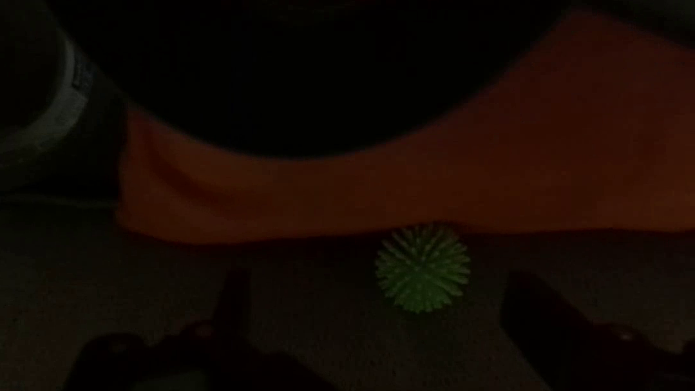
The photo places the unclear large dark disc near 295,77 at a depth of three inches.
Measured point to point, the unclear large dark disc near 295,77 and the green spiky ball near 422,267 are five inches apart.
The depth of the green spiky ball near 422,267 is eight inches.
